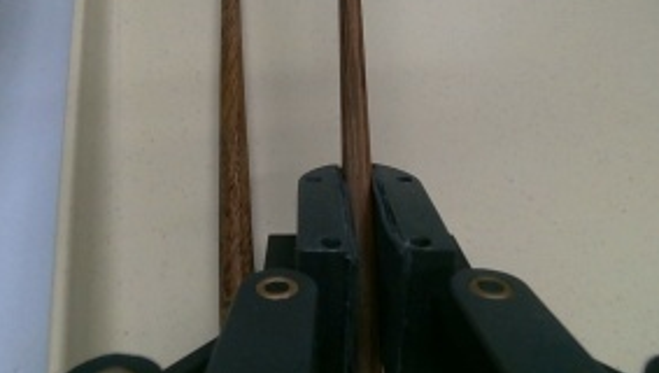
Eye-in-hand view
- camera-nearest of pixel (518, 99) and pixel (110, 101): pixel (110, 101)
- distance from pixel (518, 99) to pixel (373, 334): 96 millimeters
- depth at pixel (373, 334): 86 millimeters
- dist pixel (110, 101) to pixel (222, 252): 53 millimeters
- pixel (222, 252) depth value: 111 millimeters
